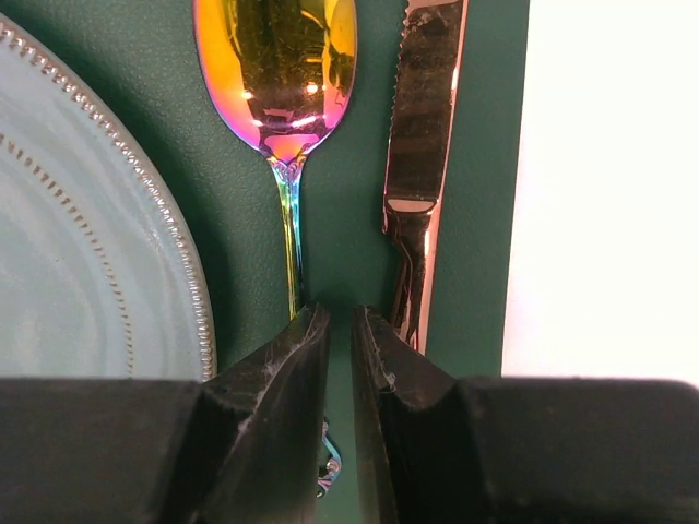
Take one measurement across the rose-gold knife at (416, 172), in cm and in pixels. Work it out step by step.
Actual span ≈ 2.0 cm
Opposite edges: (387, 168), (445, 176)
Span in pixels = sqrt((445 - 387)^2 + (176 - 168)^2) = 59 px
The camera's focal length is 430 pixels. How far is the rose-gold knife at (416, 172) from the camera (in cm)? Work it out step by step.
Depth = focal length * actual span / span in pixels = 430 * 2.0 / 59 = 14.6 cm
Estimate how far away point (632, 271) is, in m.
0.17
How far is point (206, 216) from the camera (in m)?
0.14
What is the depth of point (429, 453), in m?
0.04
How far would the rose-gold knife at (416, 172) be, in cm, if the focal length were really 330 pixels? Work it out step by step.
Depth = focal length * actual span / span in pixels = 330 * 2.0 / 59 = 11.2 cm
